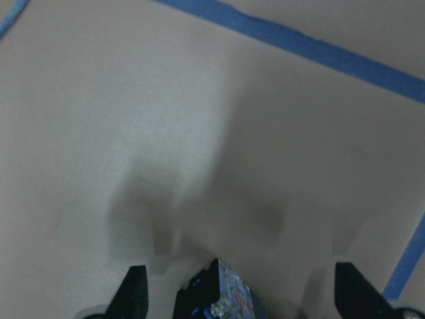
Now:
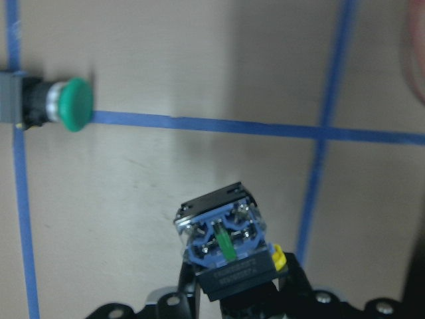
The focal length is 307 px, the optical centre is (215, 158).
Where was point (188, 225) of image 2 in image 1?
moved
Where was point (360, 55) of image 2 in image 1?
out of view
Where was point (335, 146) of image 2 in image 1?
out of view
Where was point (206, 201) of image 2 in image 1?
moved
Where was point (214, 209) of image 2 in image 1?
moved
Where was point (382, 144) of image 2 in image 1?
out of view
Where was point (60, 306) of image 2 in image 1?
out of view
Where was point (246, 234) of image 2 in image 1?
moved
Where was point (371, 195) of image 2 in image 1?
out of view
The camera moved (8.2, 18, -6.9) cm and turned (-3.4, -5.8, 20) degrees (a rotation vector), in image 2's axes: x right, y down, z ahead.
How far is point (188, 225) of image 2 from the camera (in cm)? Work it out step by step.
Match in image 1: it moved, so can't triangulate
Depth by eye ≈ 13.6 cm
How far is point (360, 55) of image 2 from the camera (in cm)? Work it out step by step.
Match in image 1: out of view, so can't triangulate
Depth by eye ≈ 25.0 cm
